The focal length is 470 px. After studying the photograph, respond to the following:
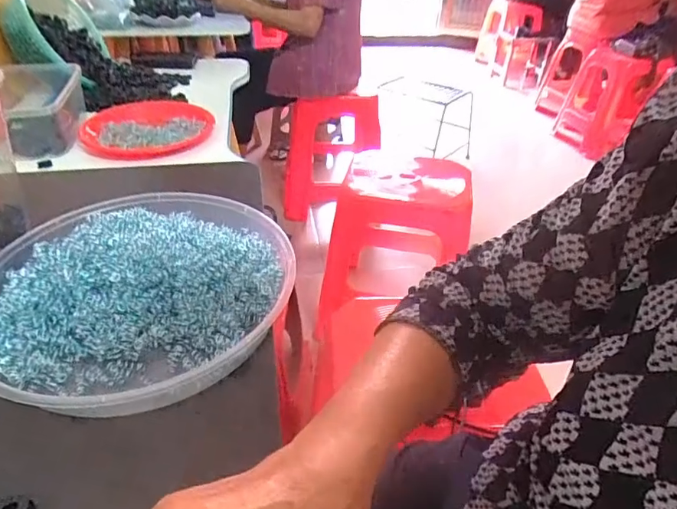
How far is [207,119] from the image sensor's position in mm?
954

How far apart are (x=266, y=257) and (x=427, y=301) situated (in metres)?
0.14

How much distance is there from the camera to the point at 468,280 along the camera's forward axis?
32.1 centimetres

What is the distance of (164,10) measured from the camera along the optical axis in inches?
54.81

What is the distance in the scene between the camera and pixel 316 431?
21.2cm

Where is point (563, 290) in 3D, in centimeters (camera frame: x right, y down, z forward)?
(12.6, 2.0, 26.2)

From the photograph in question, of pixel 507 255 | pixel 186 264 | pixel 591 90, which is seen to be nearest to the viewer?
pixel 507 255

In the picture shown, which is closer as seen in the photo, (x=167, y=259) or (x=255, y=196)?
(x=167, y=259)

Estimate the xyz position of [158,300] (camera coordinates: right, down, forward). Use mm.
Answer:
(-137, 35, 356)

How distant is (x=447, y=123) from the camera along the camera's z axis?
2141mm

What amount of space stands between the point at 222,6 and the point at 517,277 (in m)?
1.75

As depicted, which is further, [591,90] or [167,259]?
[591,90]

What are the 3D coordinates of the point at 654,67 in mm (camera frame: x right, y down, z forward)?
(1456, -863, 2155)

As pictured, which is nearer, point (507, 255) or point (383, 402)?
point (383, 402)

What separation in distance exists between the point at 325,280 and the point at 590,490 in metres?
1.26

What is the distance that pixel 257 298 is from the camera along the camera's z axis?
1.200ft

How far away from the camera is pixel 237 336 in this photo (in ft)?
1.12

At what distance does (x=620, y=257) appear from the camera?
231mm

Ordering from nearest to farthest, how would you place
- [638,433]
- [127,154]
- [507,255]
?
[638,433], [507,255], [127,154]

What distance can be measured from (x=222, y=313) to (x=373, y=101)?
1.52m

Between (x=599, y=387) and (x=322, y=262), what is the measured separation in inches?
54.03

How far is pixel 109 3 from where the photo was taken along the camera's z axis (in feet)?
4.40

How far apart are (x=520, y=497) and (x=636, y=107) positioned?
2.59 meters
